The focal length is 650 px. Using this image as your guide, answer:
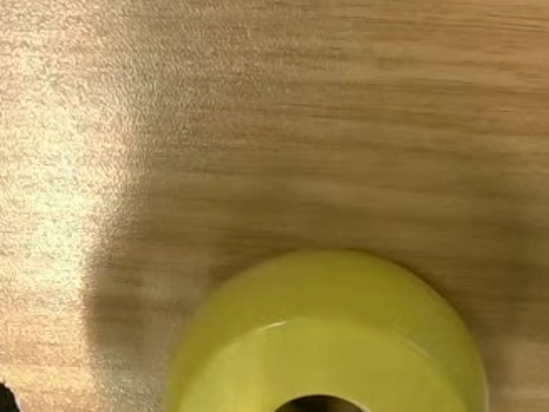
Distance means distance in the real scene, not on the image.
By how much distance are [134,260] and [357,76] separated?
0.05 metres

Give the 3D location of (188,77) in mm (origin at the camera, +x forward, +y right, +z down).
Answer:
(98, -13, -19)

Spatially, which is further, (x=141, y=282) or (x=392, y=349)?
(x=141, y=282)

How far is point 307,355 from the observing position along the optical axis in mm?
88

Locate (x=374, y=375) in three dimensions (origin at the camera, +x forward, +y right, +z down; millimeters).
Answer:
(88, 14, 23)

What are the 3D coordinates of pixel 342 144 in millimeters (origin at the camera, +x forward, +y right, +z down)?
(99, 10, -9)

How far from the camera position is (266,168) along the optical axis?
0.332 ft

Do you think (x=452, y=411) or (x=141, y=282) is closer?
(x=452, y=411)

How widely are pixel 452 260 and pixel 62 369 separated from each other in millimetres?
70

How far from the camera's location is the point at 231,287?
0.327 feet

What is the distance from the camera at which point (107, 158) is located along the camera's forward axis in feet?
0.34

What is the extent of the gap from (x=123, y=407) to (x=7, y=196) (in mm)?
42

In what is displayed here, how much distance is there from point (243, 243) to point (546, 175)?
4.9cm

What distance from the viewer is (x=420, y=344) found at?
0.09 m

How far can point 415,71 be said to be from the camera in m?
0.09

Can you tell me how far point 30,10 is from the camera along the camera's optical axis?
3.83 inches

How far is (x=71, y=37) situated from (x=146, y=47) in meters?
0.01

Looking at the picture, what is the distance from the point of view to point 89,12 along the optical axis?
0.10m

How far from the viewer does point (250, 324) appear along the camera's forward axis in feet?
0.29
